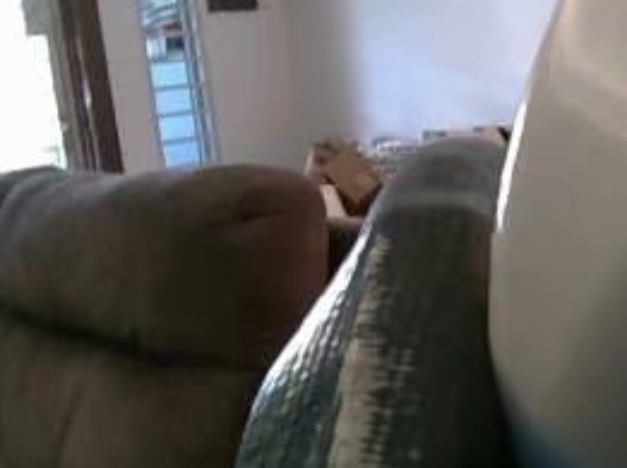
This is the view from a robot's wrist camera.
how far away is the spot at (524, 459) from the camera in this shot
58mm
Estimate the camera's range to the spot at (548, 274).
55mm
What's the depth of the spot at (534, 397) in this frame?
57mm
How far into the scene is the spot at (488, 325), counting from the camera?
61mm
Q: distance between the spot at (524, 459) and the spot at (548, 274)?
12mm
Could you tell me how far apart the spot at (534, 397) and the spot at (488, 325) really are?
6mm
